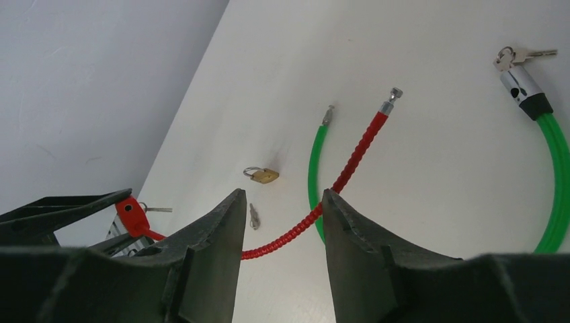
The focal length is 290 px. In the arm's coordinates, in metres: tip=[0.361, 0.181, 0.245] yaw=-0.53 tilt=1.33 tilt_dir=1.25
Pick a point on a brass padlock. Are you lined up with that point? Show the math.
Brass padlock: at (264, 175)
Spot straight below the gripper: (420, 234)
Error right in the image ~ -0.217 m
Error up in the image ~ 0.107 m
Image right, in the arm's axes = (cos(yaw), sin(yaw)) = (cos(-0.53), sin(-0.53)) = (0.863, -0.506)
Image up, in the arm's axes = (-sin(yaw), cos(yaw)) = (0.506, 0.863)
Move = error right * image right + error up * image up = -0.217 * (0.863, -0.506) + 0.107 * (0.506, 0.863) = (-0.133, 0.202) m
Target = tip + move = (0.361, 0.181) + (-0.133, 0.202) = (0.228, 0.383) m
Length of the move = sqrt((-0.133)**2 + 0.202**2) = 0.242 m
Lined up (within 0.02 m)? 0.242 >= 0.02, so no
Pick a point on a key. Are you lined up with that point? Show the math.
Key: at (523, 54)
Spot straight below the gripper: (420, 234)
Error right in the image ~ 0.133 m
Error up in the image ~ 0.178 m
Image right, in the arm's axes = (cos(yaw), sin(yaw)) = (cos(-0.53), sin(-0.53)) = (0.863, -0.506)
Image up, in the arm's axes = (-sin(yaw), cos(yaw)) = (0.506, 0.863)
Move = error right * image right + error up * image up = 0.133 * (0.863, -0.506) + 0.178 * (0.506, 0.863) = (0.205, 0.086) m
Target = tip + move = (0.361, 0.181) + (0.205, 0.086) = (0.566, 0.267) m
Length of the move = sqrt(0.205**2 + 0.086**2) = 0.222 m
Lined up (within 0.02 m)? 0.222 >= 0.02, so no
